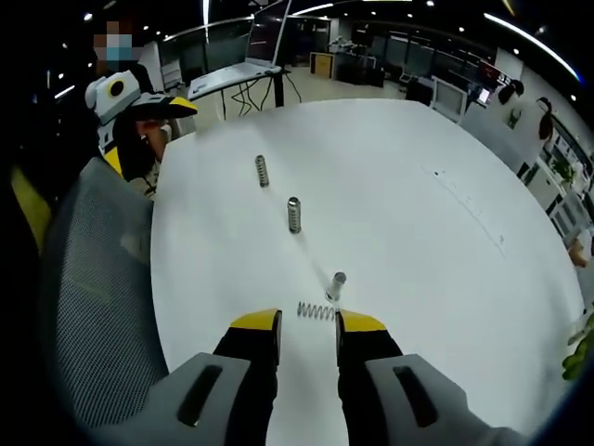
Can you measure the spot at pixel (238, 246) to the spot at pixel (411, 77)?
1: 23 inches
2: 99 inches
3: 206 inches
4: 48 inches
3
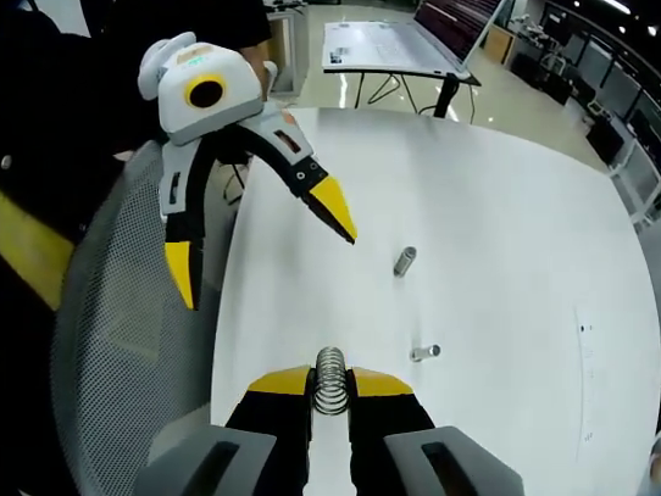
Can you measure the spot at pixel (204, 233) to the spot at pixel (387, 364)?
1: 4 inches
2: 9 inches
2
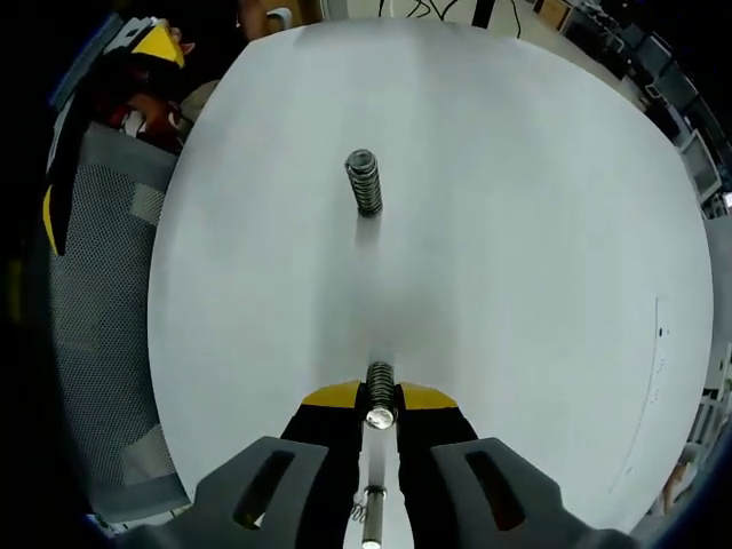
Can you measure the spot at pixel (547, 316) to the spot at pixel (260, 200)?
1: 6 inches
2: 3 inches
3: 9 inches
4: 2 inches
3
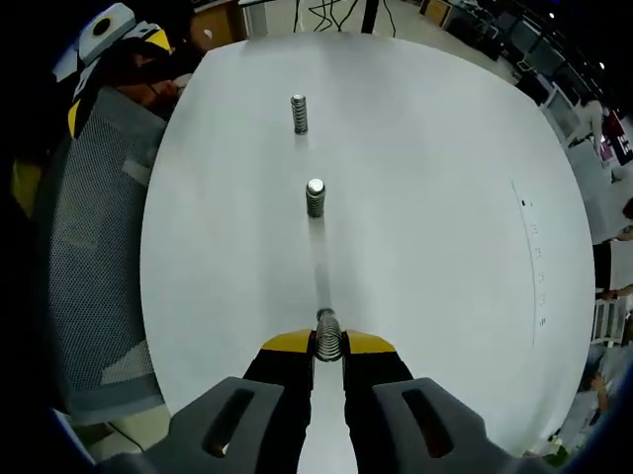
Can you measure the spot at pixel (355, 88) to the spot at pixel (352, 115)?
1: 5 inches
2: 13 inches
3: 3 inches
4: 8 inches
3
